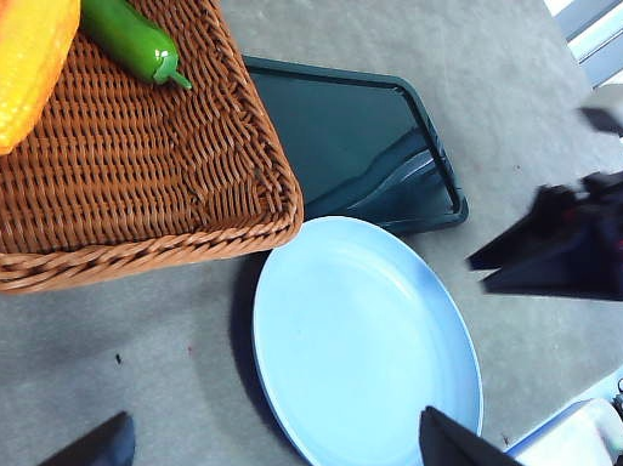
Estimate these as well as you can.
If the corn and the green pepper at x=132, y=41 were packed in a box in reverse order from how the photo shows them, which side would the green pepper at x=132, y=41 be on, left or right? left
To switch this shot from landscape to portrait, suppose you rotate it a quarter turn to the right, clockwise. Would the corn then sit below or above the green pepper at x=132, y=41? above
